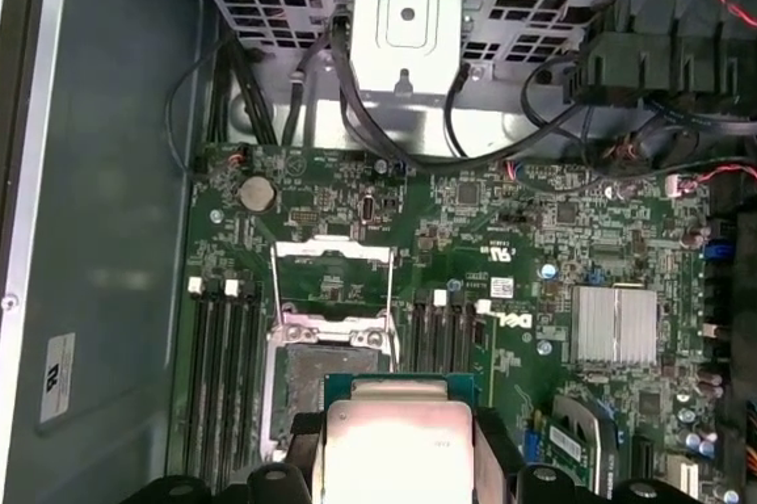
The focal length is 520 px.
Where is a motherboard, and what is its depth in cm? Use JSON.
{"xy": [335, 261], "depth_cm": 30.3}
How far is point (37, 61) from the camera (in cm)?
16.0
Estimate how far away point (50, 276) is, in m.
0.18
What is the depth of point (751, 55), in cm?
23.5
